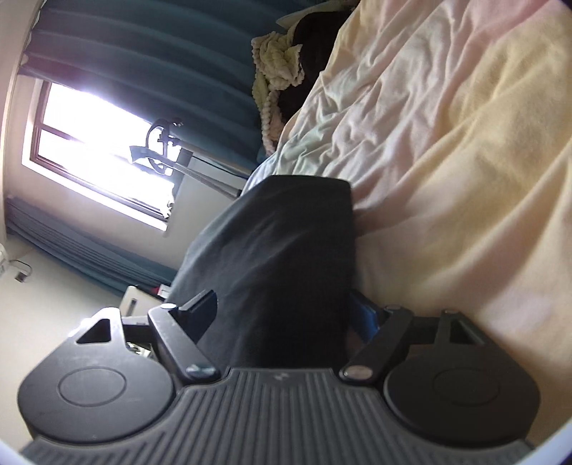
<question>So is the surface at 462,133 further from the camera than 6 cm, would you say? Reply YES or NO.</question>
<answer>YES</answer>
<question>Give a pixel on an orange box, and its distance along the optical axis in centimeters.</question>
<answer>not visible</answer>
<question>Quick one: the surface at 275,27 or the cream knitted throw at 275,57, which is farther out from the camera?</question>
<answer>the surface at 275,27</answer>
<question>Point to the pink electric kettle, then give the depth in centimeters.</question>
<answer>can't see any pink electric kettle</answer>
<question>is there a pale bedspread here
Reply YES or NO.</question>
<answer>YES</answer>
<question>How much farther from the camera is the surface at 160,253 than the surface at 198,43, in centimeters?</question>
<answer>74.2 cm</answer>
